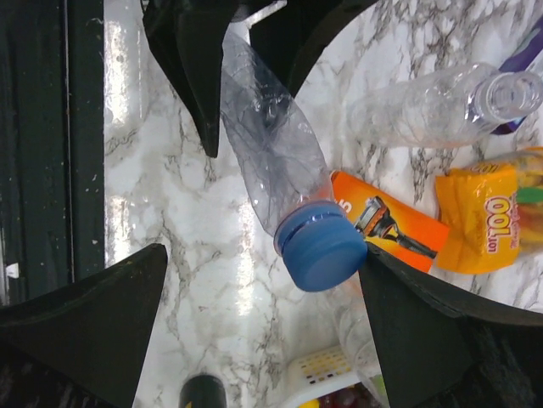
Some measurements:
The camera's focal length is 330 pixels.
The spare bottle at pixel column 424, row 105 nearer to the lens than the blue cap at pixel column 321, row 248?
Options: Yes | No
No
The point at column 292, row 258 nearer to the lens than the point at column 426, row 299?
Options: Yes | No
No
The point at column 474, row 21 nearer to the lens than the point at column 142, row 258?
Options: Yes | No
No
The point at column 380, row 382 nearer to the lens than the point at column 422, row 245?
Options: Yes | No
Yes
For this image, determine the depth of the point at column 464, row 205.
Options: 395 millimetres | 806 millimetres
395 millimetres
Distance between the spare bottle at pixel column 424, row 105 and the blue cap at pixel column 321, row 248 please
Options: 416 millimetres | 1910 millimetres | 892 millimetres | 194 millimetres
194 millimetres
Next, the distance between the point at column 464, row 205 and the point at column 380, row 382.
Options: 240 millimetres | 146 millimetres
240 millimetres
